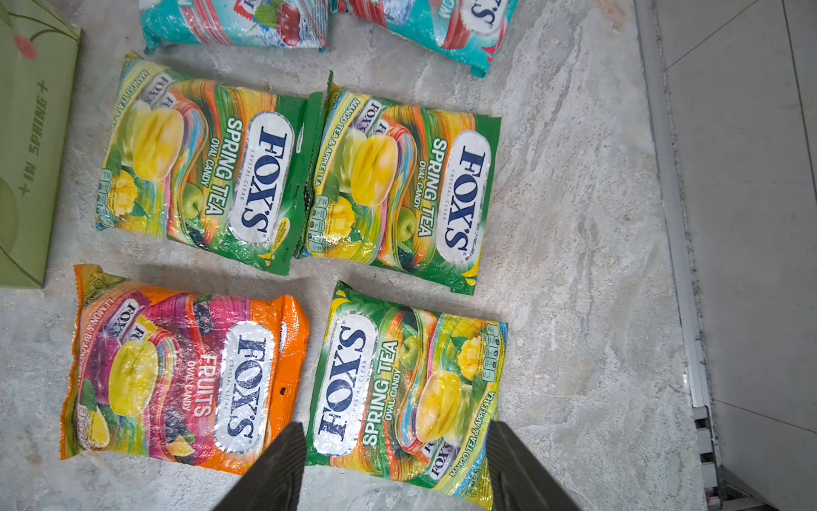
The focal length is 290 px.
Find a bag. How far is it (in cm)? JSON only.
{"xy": [409, 366], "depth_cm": 22.1}
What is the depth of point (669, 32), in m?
0.30
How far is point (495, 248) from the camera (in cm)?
25.2
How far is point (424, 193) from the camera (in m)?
0.22
